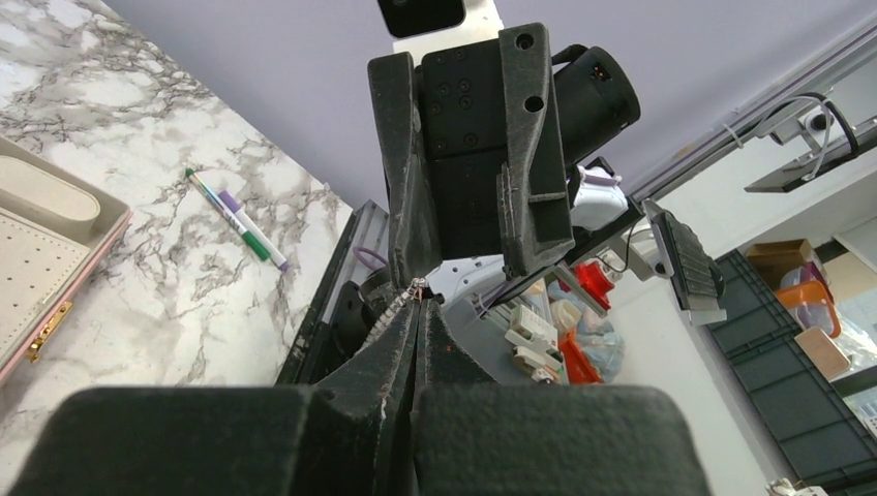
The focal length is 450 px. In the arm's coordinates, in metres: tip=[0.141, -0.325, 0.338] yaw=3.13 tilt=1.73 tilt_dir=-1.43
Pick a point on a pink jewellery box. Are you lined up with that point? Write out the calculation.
Pink jewellery box: pixel (65, 219)
Going straight down, the gripper lands: below the picture
Gap right in the picture ≈ -0.143 m
Gap up in the picture ≈ 0.165 m
Picture right, in the arm's axes = (cos(yaw), sin(yaw)) = (cos(3.13), sin(3.13)) = (-1.000, 0.012)
Picture up, in the arm's axes = (-sin(yaw), cos(yaw)) = (-0.012, -1.000)
Move = gap right × picture right + gap up × picture up = -0.143 × (-1.000, 0.012) + 0.165 × (-0.012, -1.000) = (0.141, -0.167) m
New position = tip + move = (0.141, -0.325) + (0.141, -0.167) = (0.282, -0.492) m
Length of the move = √(0.141² + (-0.167)²) = 0.219 m
Lined up (within 0.02 m)? 0.219 ≥ 0.02, so no
